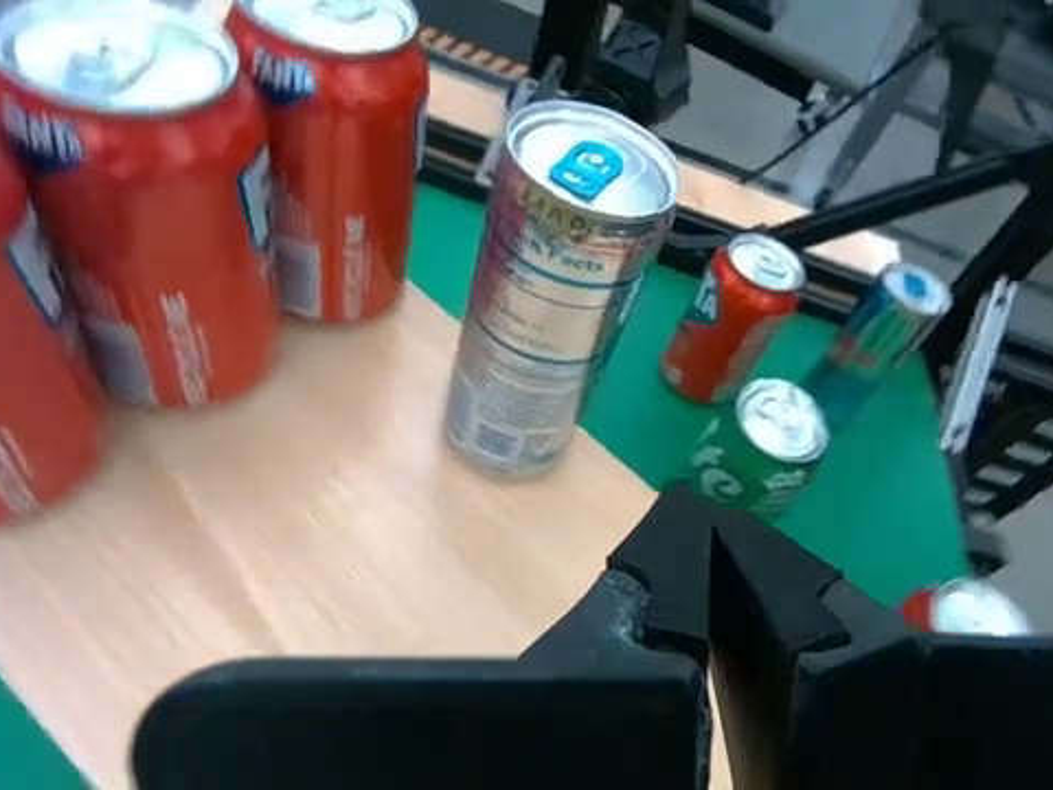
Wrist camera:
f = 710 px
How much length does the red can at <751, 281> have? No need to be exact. 129 millimetres.
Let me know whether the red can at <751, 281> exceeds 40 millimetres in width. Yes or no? Yes.
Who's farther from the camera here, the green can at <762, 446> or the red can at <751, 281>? The red can.
